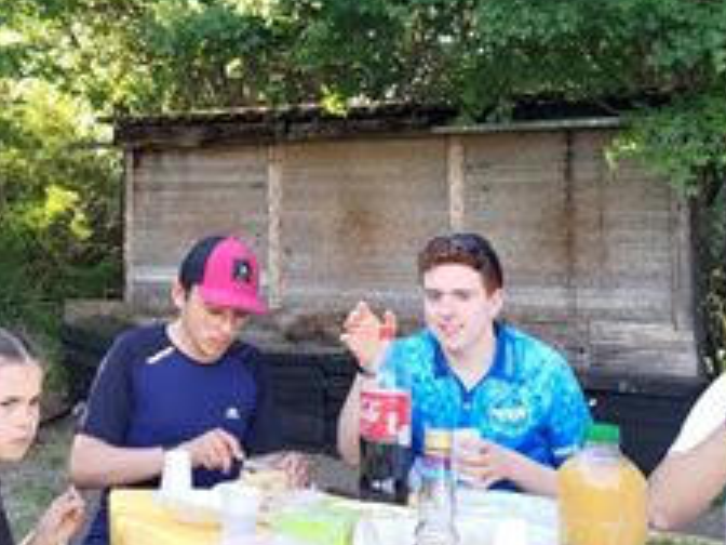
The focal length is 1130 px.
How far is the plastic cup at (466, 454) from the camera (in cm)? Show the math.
Endpoints: (469, 428), (471, 487)
True size ≈ 14.3 cm
Size in pixels = √((471 - 469)² + (487 - 428)²) = 59 px
Depth = focal length · true size / size in pixels = 1130 · 14.3 / 59 = 273.9 cm
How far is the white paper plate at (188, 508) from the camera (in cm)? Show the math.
Endpoints: (159, 505), (220, 505)
True size ≈ 14.6 cm
Size in pixels = 220 - 159 = 61 px
Depth = focal length · true size / size in pixels = 1130 · 14.6 / 61 = 270.5 cm
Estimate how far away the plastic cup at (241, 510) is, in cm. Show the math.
Endpoints: (239, 481), (239, 537)
True size ≈ 12.0 cm
Size in pixels = 537 - 481 = 56 px
Depth = focal length · true size / size in pixels = 1130 · 12.0 / 56 = 242.1 cm
